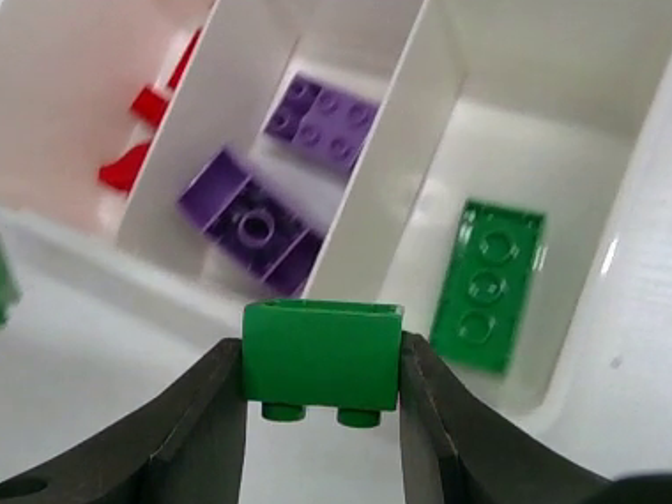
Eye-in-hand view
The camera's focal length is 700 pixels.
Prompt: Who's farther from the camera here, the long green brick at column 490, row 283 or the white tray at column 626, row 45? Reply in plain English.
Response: Out of the long green brick at column 490, row 283 and the white tray at column 626, row 45, the one further from the camera is the long green brick.

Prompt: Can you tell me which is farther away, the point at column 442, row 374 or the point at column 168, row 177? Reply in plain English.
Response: Given the point at column 442, row 374 and the point at column 168, row 177, the farther one from the lens is the point at column 168, row 177.

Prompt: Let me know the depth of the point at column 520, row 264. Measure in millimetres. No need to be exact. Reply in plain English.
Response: The distance from the camera to the point at column 520, row 264 comes out to 262 mm.

